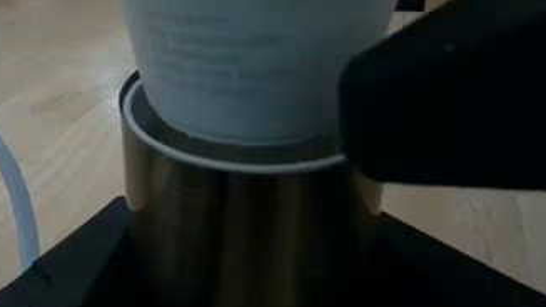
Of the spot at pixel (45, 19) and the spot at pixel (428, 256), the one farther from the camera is the spot at pixel (45, 19).
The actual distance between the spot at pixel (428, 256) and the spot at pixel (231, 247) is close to three centimetres.
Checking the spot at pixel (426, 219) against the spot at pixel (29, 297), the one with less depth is the spot at pixel (29, 297).
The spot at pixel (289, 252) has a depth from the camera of seven centimetres.
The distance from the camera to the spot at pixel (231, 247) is seven centimetres.
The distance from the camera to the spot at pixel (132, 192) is eight centimetres.
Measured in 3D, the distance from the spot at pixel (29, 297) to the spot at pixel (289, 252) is three centimetres.
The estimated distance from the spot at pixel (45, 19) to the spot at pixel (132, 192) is thirty centimetres.
